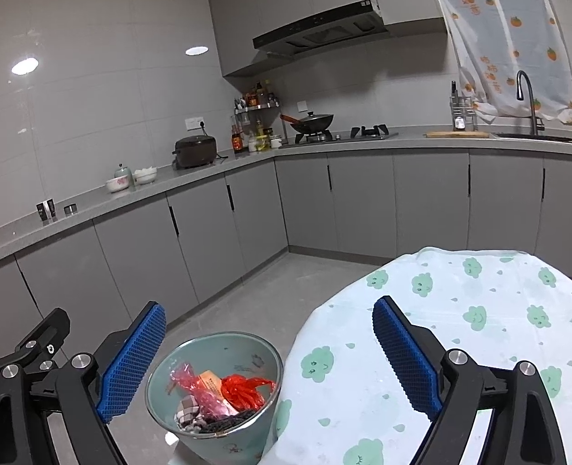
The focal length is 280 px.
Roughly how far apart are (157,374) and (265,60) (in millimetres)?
2150

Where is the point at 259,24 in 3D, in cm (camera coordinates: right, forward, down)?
(-17.5, 170.4, -157.0)

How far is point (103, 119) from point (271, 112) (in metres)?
1.439

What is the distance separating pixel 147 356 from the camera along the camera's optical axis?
96mm

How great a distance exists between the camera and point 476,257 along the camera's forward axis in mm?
521

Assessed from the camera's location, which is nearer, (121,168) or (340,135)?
(121,168)

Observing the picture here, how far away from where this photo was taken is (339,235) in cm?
181.4

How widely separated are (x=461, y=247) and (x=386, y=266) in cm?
107.0

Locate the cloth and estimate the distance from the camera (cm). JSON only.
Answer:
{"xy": [475, 337], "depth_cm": 33.7}

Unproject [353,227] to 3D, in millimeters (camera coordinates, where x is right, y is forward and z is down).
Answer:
(421, 1725, -32)

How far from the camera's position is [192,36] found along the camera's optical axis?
5.896 feet

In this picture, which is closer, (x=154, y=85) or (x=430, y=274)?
(x=430, y=274)

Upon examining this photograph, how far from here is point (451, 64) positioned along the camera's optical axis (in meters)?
1.396

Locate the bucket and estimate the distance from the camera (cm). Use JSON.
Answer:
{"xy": [224, 442], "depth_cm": 29.0}

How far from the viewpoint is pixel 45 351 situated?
0.094 metres

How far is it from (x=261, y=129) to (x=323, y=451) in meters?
2.379

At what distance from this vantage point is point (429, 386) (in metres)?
0.068

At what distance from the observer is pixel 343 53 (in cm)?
180.7

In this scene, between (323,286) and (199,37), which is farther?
(199,37)
